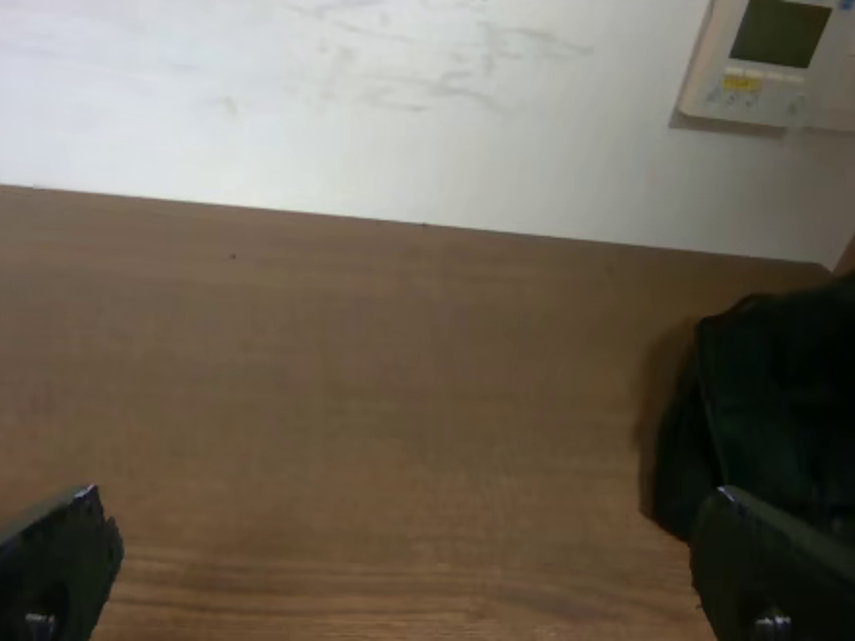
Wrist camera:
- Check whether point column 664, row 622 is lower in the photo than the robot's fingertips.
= yes
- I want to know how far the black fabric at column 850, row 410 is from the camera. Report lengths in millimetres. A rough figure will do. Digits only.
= 311
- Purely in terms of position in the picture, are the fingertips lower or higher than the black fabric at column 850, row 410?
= lower
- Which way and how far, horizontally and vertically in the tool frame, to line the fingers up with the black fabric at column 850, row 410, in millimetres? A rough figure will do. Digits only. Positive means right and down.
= [222, 113]
